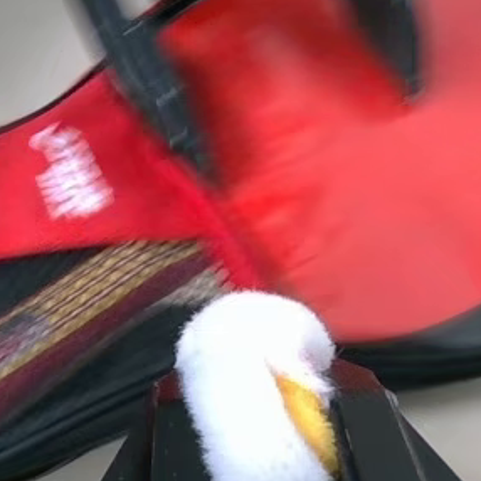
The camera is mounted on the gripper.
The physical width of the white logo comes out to 0.021 m.
